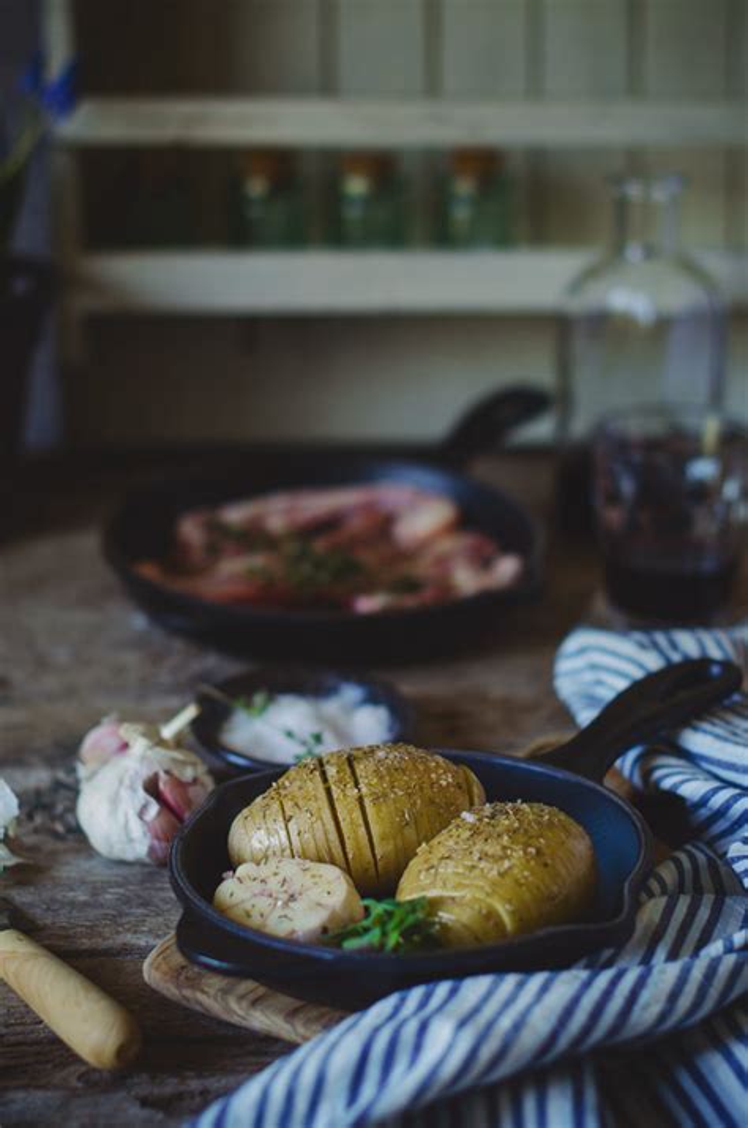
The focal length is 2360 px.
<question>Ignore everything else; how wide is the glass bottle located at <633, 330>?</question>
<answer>It measures about 102 millimeters.</answer>
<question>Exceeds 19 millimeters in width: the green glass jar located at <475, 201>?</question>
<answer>yes</answer>
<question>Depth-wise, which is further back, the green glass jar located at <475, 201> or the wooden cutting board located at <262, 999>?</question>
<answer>Probably the green glass jar.</answer>
